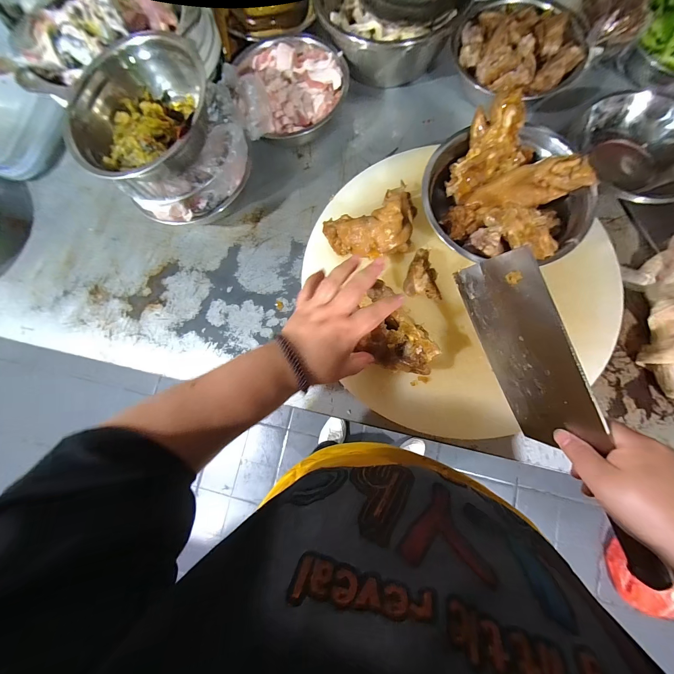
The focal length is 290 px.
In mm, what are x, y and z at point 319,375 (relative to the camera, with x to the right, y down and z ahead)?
(-16, 36, 279)

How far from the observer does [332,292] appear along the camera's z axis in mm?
296

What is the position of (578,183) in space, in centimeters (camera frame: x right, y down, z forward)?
(29.3, -18.7, 35.9)

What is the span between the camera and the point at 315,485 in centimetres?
23.9

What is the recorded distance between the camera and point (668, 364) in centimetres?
38.7

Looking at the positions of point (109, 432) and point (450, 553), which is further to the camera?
point (109, 432)

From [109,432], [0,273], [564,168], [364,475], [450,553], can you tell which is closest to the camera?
[450,553]

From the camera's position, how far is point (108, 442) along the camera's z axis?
20.9 cm

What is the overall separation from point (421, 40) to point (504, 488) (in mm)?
1313

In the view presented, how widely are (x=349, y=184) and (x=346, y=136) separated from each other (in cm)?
14.1

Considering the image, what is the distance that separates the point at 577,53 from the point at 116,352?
0.83 meters

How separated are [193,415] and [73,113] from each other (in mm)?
434

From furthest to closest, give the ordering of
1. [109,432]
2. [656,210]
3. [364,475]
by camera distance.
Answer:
[656,210] > [364,475] > [109,432]

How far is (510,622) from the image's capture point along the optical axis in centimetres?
16.1

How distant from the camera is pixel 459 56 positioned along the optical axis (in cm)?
48.2

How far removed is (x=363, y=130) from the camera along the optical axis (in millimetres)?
520

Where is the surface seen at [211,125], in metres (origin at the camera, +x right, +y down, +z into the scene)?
(-0.171, -0.288, 0.401)

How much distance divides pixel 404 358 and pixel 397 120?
438 mm

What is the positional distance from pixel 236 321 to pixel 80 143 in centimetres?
29.5

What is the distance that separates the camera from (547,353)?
262mm

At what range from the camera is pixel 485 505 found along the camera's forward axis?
0.27 meters

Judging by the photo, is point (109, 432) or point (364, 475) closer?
point (109, 432)

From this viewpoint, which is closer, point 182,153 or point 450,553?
point 450,553
